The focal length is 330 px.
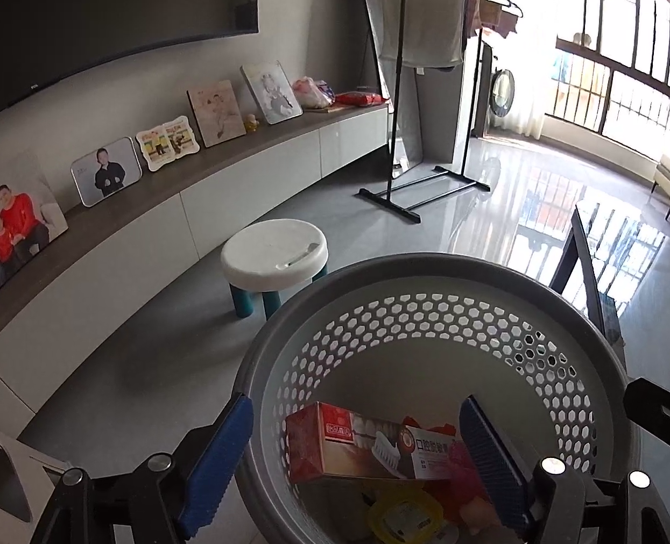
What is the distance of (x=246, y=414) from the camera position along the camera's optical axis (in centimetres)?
10.2

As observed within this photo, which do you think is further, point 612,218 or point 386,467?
point 612,218

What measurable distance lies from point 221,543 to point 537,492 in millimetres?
612

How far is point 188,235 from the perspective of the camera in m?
0.704

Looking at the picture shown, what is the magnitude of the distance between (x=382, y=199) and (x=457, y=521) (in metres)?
1.237

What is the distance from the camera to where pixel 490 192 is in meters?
1.538

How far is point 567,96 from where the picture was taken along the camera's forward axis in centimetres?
238.0

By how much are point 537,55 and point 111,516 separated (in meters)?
3.531

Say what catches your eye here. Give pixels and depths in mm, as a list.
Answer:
- pink toy [475,512]: 245 mm
- yellow round lid [401,516]: 273 mm
- grey perforated basket [409,273]: 273 mm
- clothes rack [390,204]: 1321 mm
- long low cabinet [141,204]: 600 mm
- white stool [276,257]: 731 mm

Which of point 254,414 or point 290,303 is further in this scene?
point 290,303

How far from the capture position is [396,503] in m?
0.285

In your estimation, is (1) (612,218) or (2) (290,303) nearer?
(2) (290,303)

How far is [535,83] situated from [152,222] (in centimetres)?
329.6

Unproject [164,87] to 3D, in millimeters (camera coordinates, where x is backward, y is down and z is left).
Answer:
(-769, -558, 503)

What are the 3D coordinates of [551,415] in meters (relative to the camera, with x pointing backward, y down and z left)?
(-0.220, 0.119, -0.187)

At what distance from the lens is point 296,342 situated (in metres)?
0.234

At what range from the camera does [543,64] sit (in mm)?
2176

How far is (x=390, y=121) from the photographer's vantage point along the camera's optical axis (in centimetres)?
140.4
